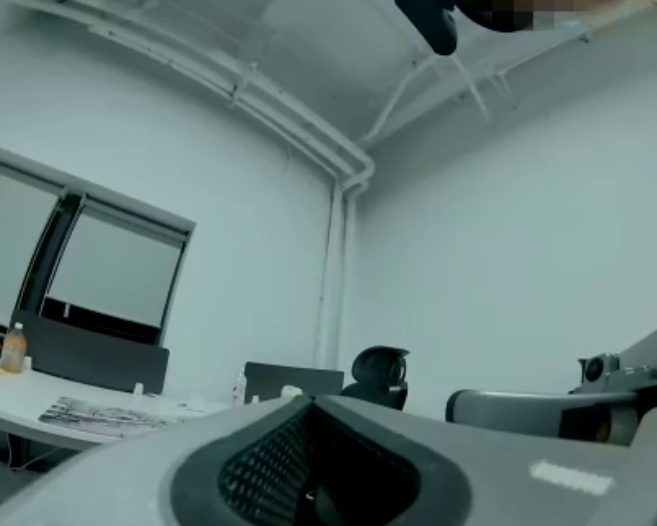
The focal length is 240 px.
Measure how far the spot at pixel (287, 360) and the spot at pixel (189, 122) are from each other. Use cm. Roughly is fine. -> 187 cm
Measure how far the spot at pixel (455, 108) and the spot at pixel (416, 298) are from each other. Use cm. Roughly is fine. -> 195 cm
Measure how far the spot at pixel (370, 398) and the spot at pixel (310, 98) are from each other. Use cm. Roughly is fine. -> 272 cm
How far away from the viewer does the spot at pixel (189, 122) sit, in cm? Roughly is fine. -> 151 cm
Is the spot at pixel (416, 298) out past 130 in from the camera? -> nope
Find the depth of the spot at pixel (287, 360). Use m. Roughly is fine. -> 1.64 m
